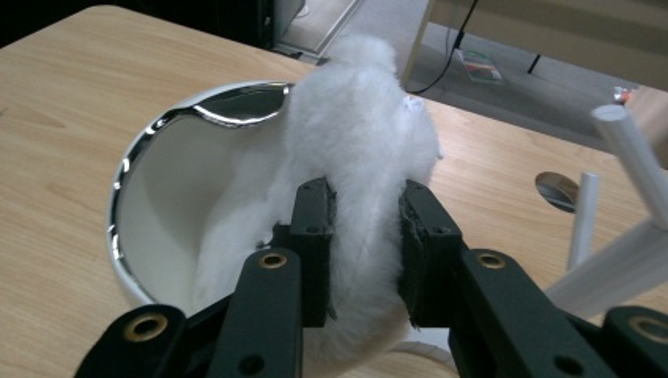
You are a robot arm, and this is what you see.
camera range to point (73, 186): 9.6 in.
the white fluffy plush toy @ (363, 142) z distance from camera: 3.8 in.
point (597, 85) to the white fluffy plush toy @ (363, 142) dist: 93.6 in.
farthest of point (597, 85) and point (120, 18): Point (597, 85).
